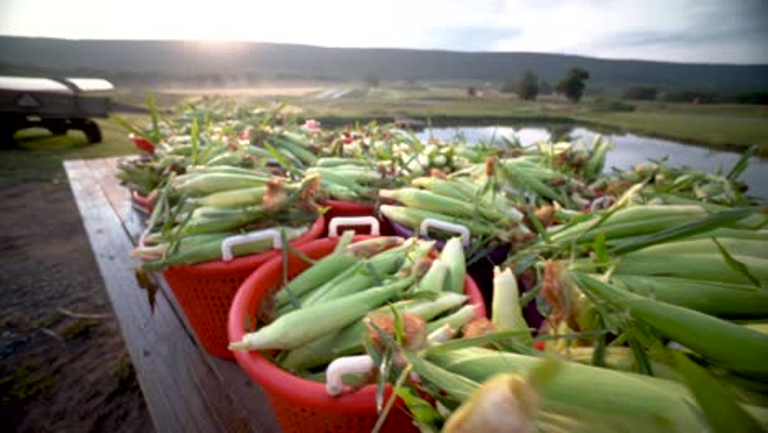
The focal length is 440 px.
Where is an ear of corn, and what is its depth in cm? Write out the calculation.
Location: (319, 320)
Opposite edges: (230, 348), (406, 284)
Size in pixels = sqrt((406 - 230)**2 + (348 - 284)**2) = 187 px
Physical size ~ 31.3 cm
Depth = focal length * physical size / size in pixels = 440 * 31.3 / 187 = 73.6 cm
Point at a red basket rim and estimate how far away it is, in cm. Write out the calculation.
Location: (297, 382)
Opposite edges: (232, 340), (484, 314)
Size in pixels = sqrt((484 - 232)**2 + (340 - 314)**2) = 253 px
Physical size ~ 36.2 cm
Depth = focal length * physical size / size in pixels = 440 * 36.2 / 253 = 63.0 cm
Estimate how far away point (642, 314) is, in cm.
55.9
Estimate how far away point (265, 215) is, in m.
1.125
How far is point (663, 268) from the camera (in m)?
0.745
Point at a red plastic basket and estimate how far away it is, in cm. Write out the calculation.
Location: (219, 291)
Opposite edges: (187, 317), (320, 217)
Size in pixels = sqrt((320 - 187)**2 + (317 - 217)**2) = 166 px
Physical size ~ 38.0 cm
Depth = focal length * physical size / size in pixels = 440 * 38.0 / 166 = 100.7 cm
